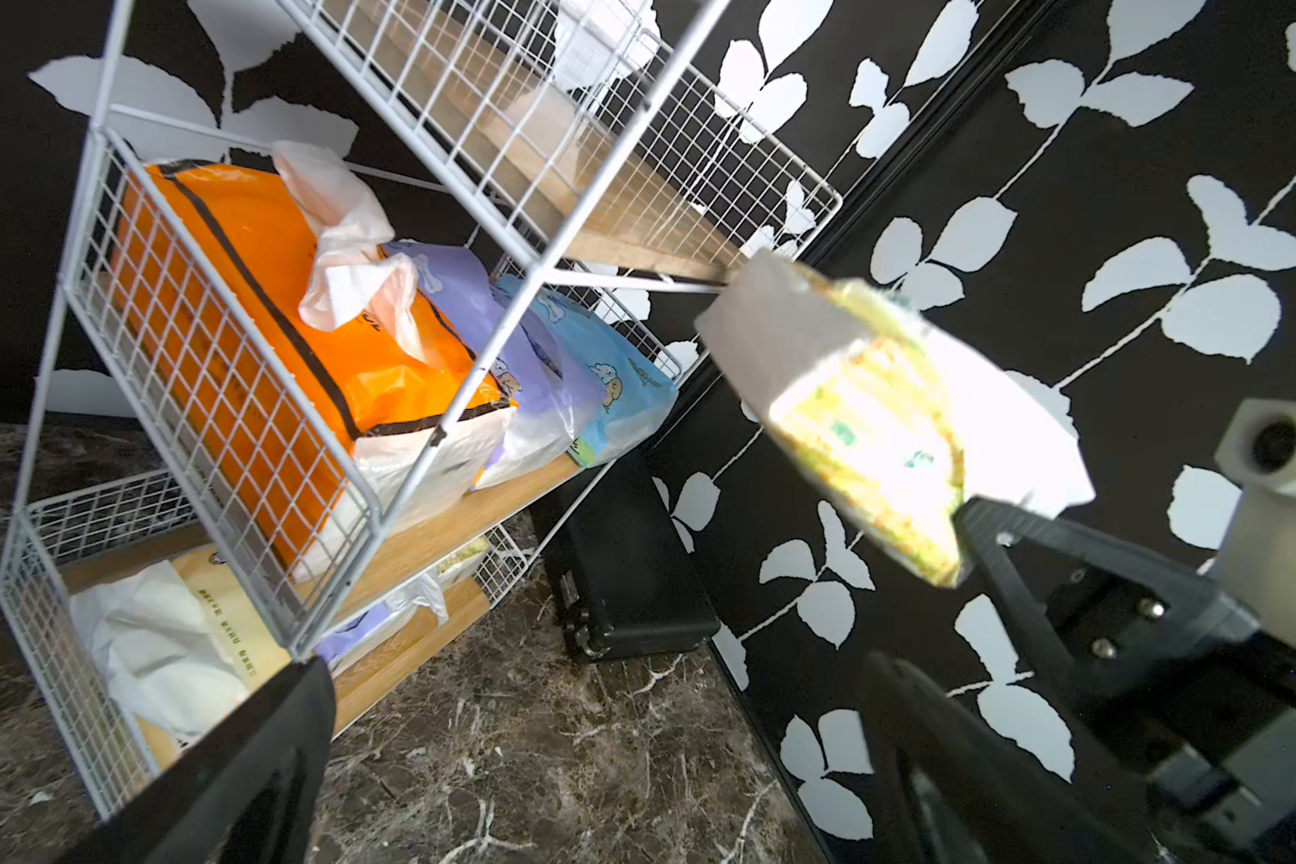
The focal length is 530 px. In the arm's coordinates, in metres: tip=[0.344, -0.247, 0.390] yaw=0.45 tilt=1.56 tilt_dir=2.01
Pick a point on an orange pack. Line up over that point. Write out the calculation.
Orange pack: pixel (378, 394)
Spot straight below the gripper: below the picture
Error right in the picture ≈ -0.066 m
Error up in the picture ≈ 0.105 m
Picture right, in the arm's axes = (cos(yaw), sin(yaw)) = (cos(0.45), sin(0.45)) = (0.900, 0.435)
Picture up, in the arm's axes = (-sin(yaw), cos(yaw)) = (-0.435, 0.900)
Move = error right × picture right + error up × picture up = -0.066 × (0.900, 0.435) + 0.105 × (-0.435, 0.900) = (-0.105, 0.066) m
Target = tip + move = (0.344, -0.247) + (-0.105, 0.066) = (0.239, -0.181) m
Length of the move = √((-0.105)² + 0.066²) = 0.124 m
Lined up before moving (within 0.02 m)? 0.124 ≥ 0.02, so no
